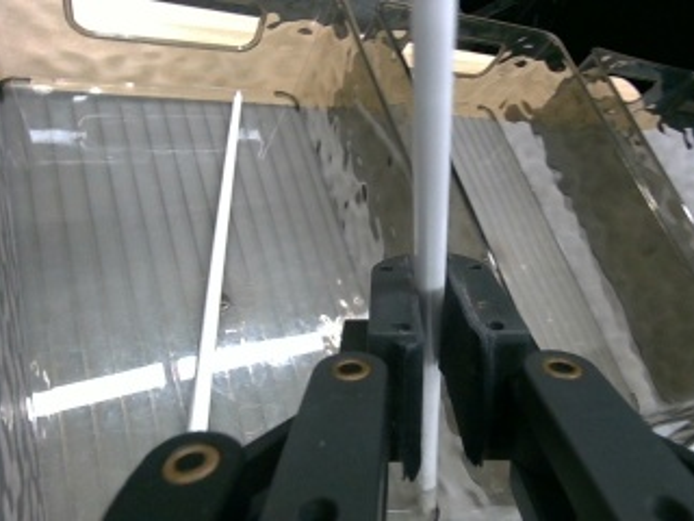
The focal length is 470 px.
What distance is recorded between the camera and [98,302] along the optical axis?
0.205m

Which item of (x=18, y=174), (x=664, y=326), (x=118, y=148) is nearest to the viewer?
(x=18, y=174)

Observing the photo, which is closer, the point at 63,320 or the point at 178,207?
the point at 63,320

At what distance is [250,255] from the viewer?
0.240m

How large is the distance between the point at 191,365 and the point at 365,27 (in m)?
0.185

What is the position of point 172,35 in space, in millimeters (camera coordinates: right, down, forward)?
(-86, -112, 242)

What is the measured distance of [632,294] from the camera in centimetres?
30.4

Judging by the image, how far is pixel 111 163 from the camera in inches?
9.23

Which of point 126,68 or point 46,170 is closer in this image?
point 46,170

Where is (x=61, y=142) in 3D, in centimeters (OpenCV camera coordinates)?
(-13.2, -5.5, 23.0)

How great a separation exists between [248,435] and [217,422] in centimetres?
1.4

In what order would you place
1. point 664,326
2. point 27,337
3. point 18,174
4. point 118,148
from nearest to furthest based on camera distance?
point 27,337
point 18,174
point 118,148
point 664,326

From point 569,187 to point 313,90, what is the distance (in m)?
0.206

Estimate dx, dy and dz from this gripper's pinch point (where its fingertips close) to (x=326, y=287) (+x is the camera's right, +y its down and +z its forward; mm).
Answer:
(-30, 7, 136)

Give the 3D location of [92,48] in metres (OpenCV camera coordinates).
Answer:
(-0.121, -0.102, 0.236)

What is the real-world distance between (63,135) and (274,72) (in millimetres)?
114

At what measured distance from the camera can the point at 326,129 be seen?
27.2 cm

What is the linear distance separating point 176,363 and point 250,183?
0.335 ft

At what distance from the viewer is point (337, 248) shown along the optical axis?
10.30 inches

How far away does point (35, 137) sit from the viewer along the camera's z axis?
0.226 m

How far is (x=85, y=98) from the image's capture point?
0.244 meters

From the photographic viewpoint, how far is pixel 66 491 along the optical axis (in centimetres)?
17.5

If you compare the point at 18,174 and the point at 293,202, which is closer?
the point at 18,174

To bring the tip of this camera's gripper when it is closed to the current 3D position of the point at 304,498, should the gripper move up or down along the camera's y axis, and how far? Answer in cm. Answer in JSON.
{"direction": "down", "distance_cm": 1.7}

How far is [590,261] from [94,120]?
32.6 centimetres

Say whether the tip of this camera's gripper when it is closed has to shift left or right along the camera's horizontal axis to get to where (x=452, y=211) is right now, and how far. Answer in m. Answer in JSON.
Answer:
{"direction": "right", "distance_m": 0.028}

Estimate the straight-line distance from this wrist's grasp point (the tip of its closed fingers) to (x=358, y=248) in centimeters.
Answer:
14.5
